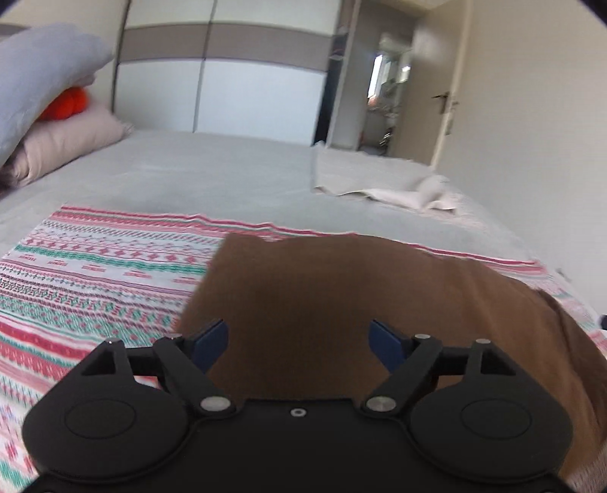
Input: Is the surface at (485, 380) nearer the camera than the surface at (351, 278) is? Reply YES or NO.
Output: YES
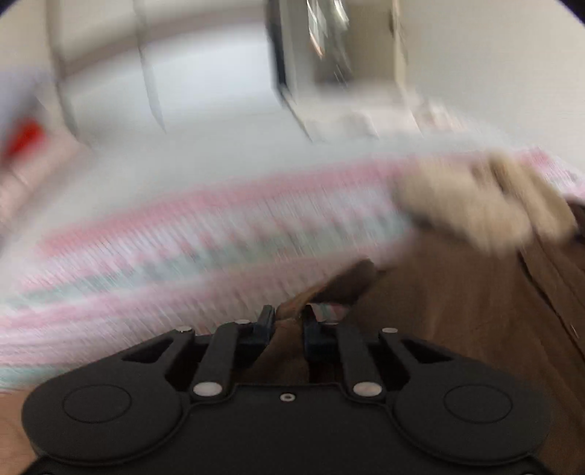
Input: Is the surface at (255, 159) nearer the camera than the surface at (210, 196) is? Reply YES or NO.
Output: NO
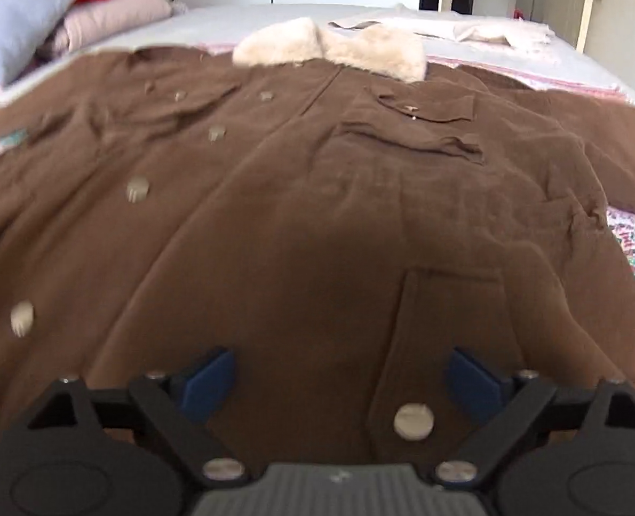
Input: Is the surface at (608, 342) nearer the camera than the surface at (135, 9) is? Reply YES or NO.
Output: YES
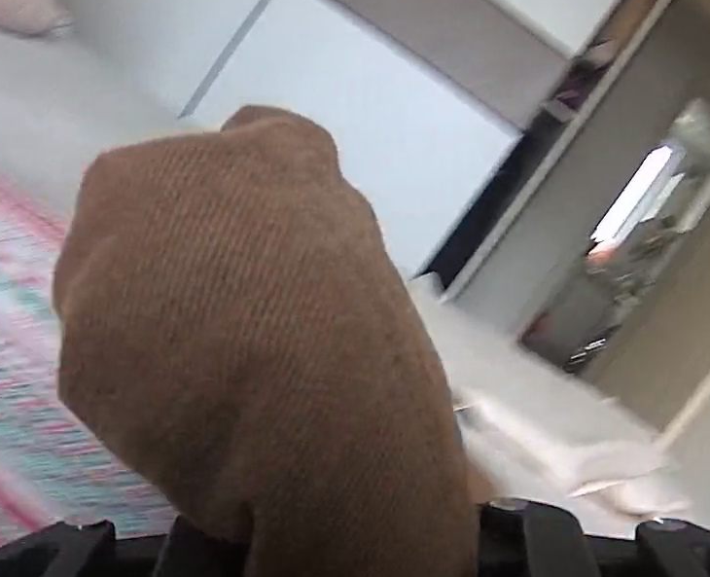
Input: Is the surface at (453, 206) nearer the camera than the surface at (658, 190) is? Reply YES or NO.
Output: YES
